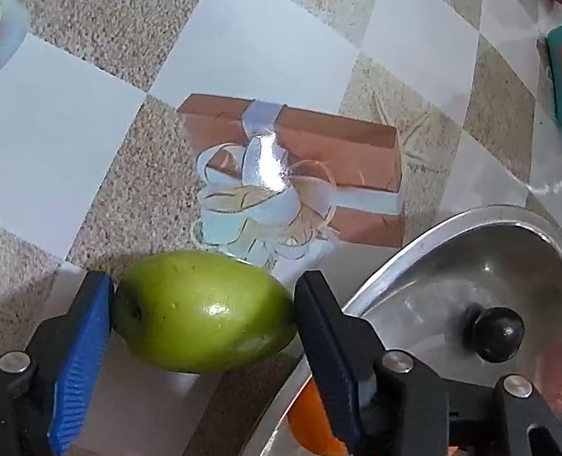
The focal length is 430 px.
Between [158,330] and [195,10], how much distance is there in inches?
4.22

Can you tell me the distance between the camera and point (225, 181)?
0.470 ft

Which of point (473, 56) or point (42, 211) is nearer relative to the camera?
point (42, 211)

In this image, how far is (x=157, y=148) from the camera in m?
0.13

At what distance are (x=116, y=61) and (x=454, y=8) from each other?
0.17 metres

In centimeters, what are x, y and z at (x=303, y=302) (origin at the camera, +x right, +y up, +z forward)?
(0.7, -2.0, 11.6)

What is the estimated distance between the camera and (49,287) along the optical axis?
0.12 m

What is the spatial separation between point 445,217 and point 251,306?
0.12 m

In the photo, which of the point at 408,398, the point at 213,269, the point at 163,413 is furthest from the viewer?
the point at 163,413

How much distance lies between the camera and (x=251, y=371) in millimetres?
152

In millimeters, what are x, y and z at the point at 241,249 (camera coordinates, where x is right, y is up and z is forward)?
(-13, -7, 148)

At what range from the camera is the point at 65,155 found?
12.1 centimetres

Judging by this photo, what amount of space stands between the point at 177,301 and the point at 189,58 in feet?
0.27

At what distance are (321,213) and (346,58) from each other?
63 mm

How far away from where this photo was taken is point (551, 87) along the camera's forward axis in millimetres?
239

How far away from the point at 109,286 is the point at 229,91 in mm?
77

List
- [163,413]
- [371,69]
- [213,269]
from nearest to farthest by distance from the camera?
[213,269], [163,413], [371,69]

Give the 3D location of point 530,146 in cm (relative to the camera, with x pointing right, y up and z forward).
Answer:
(15.2, 4.2, 22.2)

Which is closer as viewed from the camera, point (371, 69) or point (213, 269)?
point (213, 269)

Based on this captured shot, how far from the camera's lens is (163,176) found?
13.5cm

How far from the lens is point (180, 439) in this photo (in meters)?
0.14

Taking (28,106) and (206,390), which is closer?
(28,106)

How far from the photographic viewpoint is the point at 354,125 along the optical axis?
165 mm
